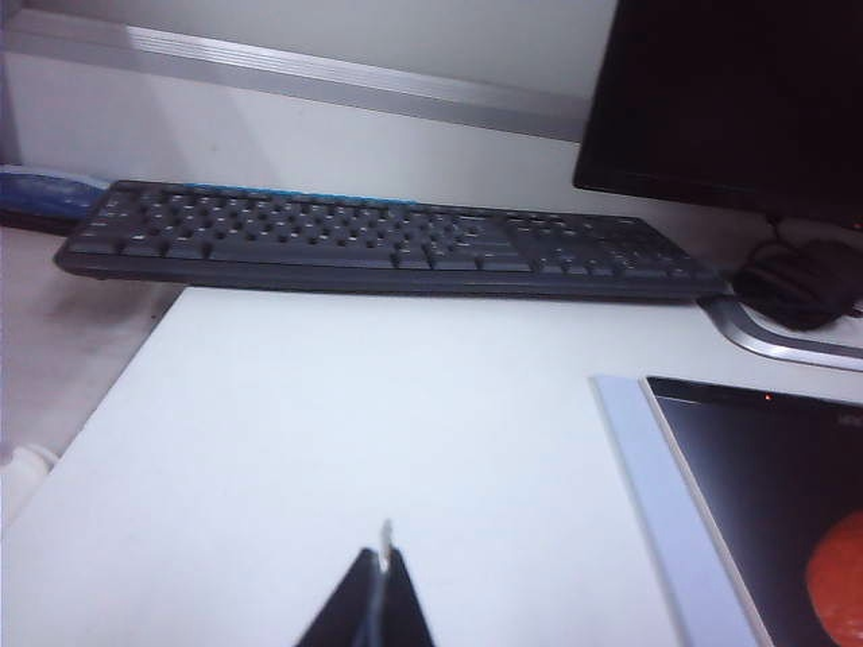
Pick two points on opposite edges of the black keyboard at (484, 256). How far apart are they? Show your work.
Actual size ~ 42.9 cm
Endpoints: (78, 226), (718, 274)
Size in the image = sqrt((718 - 78)**2 + (274 - 226)**2) = 642 px
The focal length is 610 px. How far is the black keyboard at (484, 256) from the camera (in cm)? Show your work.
Depth = focal length * actual size / size in the image = 610 * 42.9 / 642 = 40.8 cm
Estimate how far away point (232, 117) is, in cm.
54.3
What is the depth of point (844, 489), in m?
0.292
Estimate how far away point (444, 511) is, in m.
0.243
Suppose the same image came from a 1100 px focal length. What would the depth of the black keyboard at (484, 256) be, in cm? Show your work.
Depth = focal length * actual size / size in the image = 1100 * 42.9 / 642 = 73.5 cm
